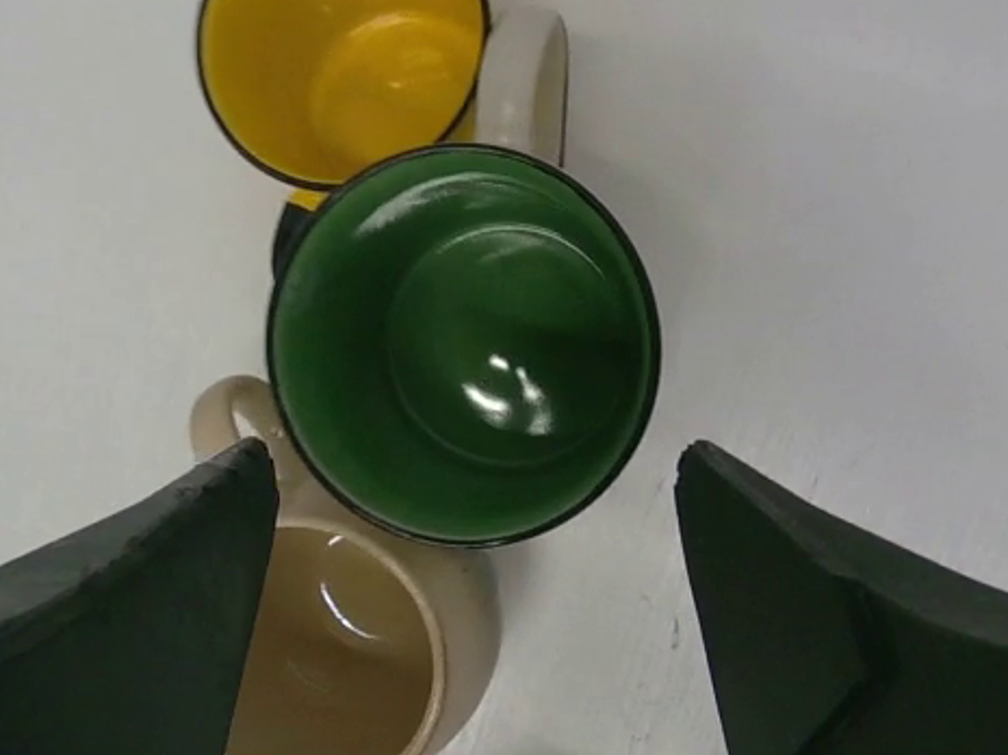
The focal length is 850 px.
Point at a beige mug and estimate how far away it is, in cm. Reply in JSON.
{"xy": [378, 625], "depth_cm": 32.2}
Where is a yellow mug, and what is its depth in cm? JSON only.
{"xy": [343, 22], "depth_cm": 29.9}
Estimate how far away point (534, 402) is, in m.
0.308
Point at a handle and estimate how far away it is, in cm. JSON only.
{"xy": [521, 83], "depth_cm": 22.6}
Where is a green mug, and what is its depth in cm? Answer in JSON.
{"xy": [464, 350], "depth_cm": 31.3}
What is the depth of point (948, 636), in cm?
6.5
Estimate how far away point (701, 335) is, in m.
0.308
